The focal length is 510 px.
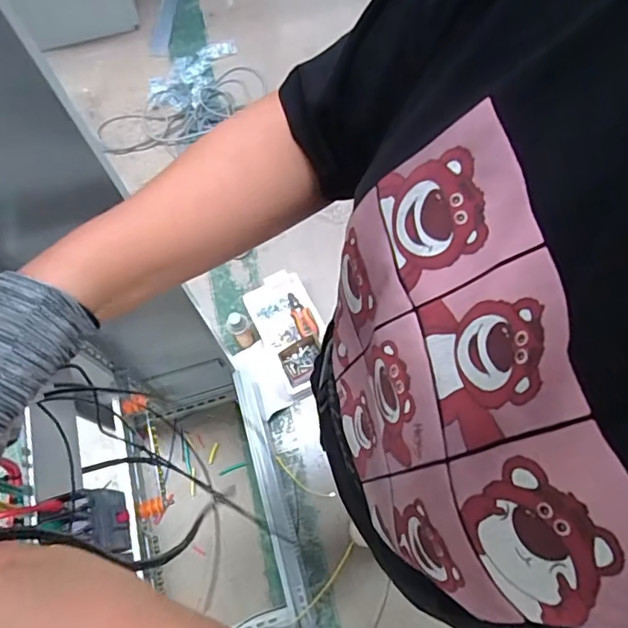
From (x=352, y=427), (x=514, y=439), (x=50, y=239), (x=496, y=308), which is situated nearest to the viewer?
(x=514, y=439)

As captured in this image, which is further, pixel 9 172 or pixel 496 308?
pixel 9 172

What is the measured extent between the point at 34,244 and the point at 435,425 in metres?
0.62

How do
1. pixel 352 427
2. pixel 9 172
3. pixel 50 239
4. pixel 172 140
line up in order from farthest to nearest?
pixel 172 140 → pixel 50 239 → pixel 9 172 → pixel 352 427

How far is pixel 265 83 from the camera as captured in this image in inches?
73.84

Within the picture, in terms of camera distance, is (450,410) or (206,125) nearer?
(450,410)

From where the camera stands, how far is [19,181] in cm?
55.3

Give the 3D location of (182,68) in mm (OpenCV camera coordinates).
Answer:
(-459, -854, 1787)

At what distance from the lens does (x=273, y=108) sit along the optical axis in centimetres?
35.3

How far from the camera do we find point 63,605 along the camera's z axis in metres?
0.21

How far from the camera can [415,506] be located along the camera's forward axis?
23.6 centimetres

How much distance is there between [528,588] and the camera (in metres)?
0.18

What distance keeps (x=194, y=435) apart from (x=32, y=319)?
45.70 inches

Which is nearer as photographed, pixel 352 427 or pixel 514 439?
pixel 514 439

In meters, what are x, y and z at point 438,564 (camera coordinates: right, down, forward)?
(0.055, 0.111, 0.227)

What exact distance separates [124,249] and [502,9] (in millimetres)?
220

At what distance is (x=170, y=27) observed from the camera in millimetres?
1861

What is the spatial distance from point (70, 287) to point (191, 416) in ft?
3.74

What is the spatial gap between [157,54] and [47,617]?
1.95 meters

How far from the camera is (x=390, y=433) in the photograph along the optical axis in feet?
0.83

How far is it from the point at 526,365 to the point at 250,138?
0.757 feet

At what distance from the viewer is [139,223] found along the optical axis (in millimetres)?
295

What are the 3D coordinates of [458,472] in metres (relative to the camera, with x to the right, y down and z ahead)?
(0.058, 0.064, 0.206)
